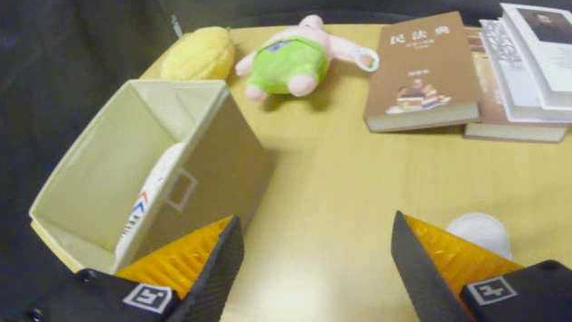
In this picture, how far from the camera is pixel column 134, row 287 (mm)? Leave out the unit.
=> 79
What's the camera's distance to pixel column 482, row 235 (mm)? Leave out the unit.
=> 252
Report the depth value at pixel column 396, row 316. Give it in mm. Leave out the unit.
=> 272
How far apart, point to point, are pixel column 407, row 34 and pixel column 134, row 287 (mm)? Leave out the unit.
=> 557
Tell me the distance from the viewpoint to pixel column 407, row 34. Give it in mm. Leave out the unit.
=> 458
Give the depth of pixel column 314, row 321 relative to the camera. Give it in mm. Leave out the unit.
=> 299
